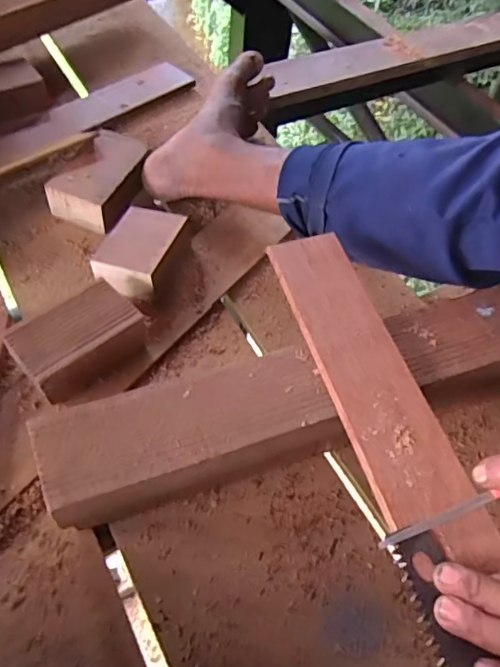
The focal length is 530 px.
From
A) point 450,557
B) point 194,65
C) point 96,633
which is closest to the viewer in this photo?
point 450,557

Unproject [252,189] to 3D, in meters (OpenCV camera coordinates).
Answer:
(0.003, -0.152, 0.566)

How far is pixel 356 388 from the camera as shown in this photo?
402mm

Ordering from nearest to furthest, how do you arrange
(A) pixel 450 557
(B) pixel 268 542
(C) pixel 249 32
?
(A) pixel 450 557
(B) pixel 268 542
(C) pixel 249 32

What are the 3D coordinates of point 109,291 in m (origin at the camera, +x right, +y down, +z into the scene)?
(-0.128, -0.038, 0.486)

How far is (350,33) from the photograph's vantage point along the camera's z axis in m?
1.261

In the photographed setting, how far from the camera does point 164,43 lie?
2.651 ft

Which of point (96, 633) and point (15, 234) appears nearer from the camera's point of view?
point (96, 633)

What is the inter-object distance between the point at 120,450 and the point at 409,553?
20.1cm

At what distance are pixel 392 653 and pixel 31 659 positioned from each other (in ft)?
0.838

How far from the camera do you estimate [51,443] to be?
1.200ft

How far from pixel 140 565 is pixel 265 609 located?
0.327ft

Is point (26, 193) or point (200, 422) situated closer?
point (200, 422)

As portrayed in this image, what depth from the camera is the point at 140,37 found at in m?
0.794

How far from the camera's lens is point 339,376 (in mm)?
406

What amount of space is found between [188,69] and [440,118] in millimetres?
642

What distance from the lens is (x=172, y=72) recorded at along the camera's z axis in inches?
29.34

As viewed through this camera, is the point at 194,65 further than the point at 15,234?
Yes

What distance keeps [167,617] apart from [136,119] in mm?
572

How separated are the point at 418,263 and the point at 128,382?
30.3 centimetres

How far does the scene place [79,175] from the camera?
1.866ft

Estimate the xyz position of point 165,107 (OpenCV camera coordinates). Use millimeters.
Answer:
(-112, -299, 709)

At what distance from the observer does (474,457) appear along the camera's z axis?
0.488 m
